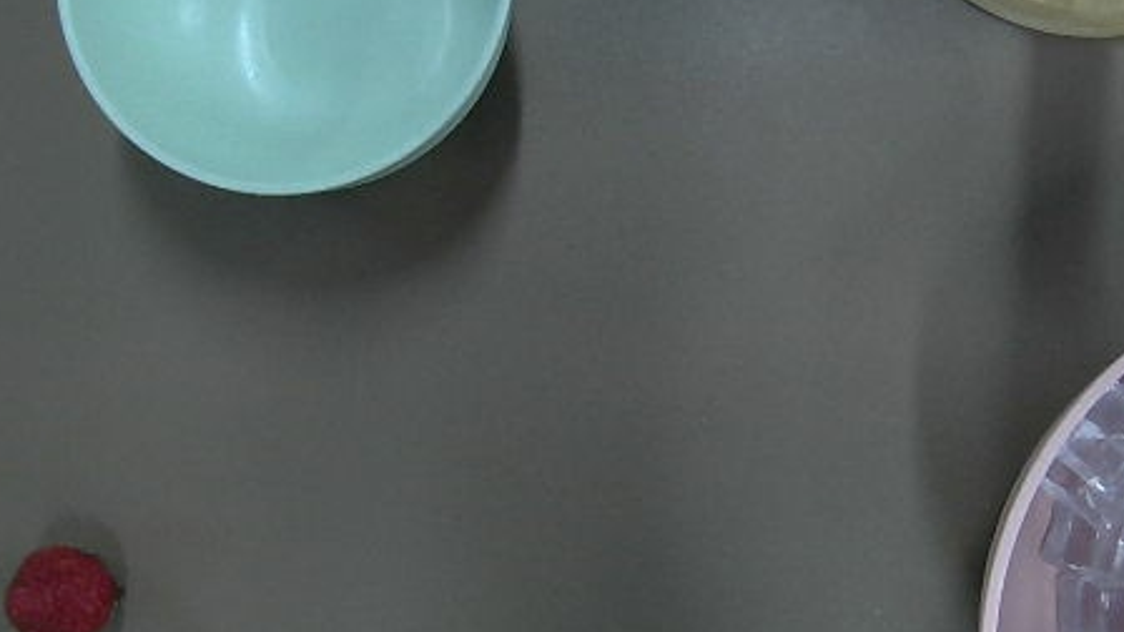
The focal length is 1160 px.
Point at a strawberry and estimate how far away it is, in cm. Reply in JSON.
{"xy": [61, 598], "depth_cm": 36.1}
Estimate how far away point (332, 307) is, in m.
0.388
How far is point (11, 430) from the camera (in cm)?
39.1
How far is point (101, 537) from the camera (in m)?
0.388
